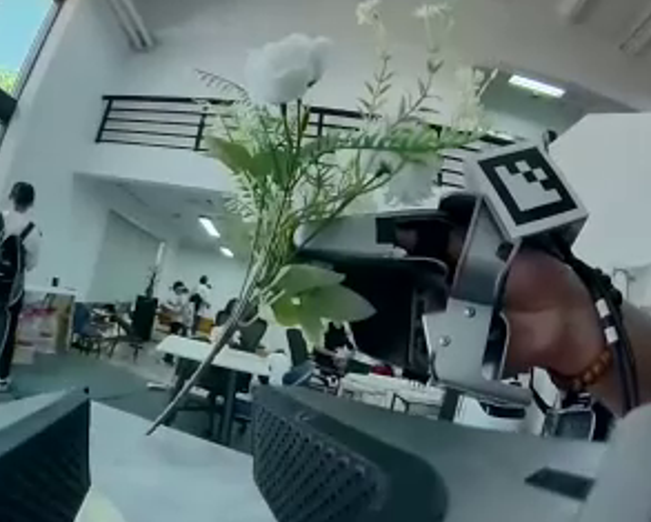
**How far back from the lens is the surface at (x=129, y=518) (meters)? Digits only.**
0.42

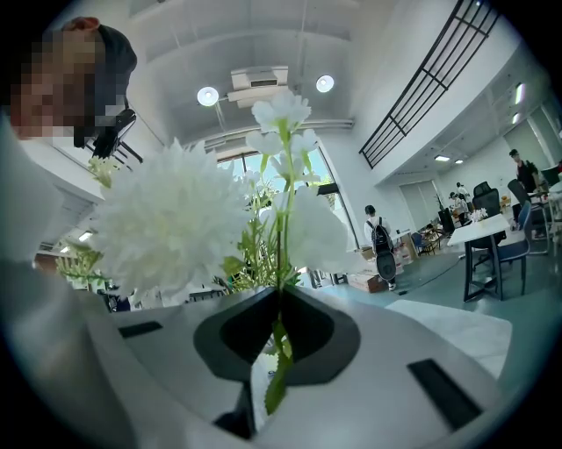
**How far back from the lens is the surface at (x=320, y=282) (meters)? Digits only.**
3.40

